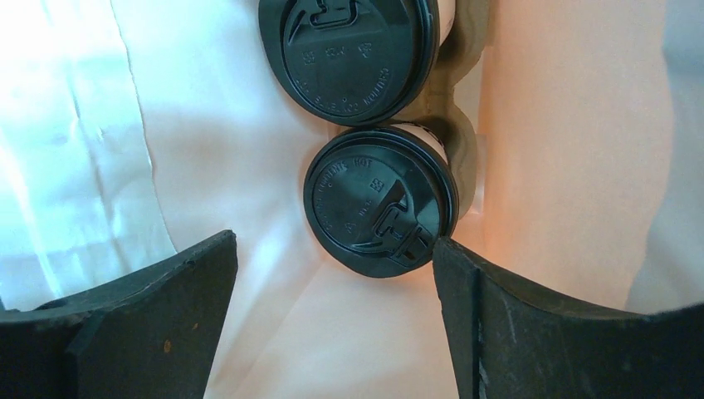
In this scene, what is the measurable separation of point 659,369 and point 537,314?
0.90 inches

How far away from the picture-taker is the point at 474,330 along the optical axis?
9.9 cm

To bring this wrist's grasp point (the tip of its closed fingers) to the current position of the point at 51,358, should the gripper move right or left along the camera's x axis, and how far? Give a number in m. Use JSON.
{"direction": "left", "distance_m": 0.043}

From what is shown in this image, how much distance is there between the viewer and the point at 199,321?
4.44 inches

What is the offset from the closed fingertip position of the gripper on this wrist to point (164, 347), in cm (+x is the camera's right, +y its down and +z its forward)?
(-4.2, 2.1, -5.7)

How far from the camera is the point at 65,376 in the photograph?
0.203 feet

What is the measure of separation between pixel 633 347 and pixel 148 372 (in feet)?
0.317

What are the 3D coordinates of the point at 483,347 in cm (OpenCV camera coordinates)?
(3.5, 3.9, 9.2)

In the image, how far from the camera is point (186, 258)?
0.110m

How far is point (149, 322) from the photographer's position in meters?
0.085

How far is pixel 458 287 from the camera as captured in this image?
0.112 m

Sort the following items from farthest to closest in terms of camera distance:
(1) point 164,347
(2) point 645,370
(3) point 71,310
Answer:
(1) point 164,347
(3) point 71,310
(2) point 645,370

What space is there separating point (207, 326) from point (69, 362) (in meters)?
0.059

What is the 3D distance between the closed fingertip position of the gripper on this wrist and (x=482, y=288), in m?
0.070

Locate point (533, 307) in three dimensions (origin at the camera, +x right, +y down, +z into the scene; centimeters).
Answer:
(3.7, 2.2, 7.2)

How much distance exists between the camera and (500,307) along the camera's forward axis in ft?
0.269

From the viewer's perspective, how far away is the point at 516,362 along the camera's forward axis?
7.4cm

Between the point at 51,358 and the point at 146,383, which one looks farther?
the point at 146,383

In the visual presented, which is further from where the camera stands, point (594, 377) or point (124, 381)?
point (124, 381)

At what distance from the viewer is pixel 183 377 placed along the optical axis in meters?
0.102

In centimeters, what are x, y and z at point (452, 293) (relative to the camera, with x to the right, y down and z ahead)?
(3.5, 3.2, 12.0)

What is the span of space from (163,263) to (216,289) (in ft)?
0.079

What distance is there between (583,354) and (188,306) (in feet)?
0.321

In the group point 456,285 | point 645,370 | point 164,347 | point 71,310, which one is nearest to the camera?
point 645,370
